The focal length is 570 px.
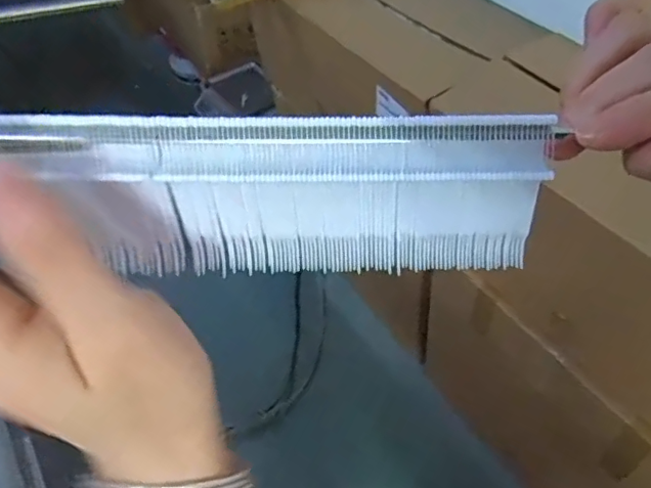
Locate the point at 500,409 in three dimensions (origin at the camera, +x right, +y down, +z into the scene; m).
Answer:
(0.317, 0.300, 1.030)

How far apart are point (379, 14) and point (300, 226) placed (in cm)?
102.5

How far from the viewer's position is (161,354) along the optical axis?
0.580ft

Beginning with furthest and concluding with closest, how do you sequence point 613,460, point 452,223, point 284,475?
point 284,475, point 613,460, point 452,223

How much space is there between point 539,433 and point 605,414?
0.12 m

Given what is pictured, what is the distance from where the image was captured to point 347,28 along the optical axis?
3.718ft

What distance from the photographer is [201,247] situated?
0.24 m

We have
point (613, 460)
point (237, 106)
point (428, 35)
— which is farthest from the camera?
point (237, 106)

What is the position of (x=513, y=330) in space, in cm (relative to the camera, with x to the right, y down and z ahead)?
(31.6, 14.6, 94.8)

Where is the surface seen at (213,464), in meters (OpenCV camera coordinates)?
(-0.040, 0.078, 0.208)

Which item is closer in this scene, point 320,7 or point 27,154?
point 27,154

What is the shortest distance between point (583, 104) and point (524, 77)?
765mm

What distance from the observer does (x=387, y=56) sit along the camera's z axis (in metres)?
1.10

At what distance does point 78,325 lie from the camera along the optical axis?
166 millimetres

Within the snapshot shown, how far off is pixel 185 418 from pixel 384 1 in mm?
1129

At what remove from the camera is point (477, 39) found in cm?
98.3

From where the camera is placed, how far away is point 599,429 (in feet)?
3.09

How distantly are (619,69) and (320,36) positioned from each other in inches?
37.63

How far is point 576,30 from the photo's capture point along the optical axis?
0.98 meters

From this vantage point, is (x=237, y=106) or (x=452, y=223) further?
(x=237, y=106)

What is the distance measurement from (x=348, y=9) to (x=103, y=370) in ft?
3.68

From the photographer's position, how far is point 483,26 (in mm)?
1034

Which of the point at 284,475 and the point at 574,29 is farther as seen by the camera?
the point at 284,475
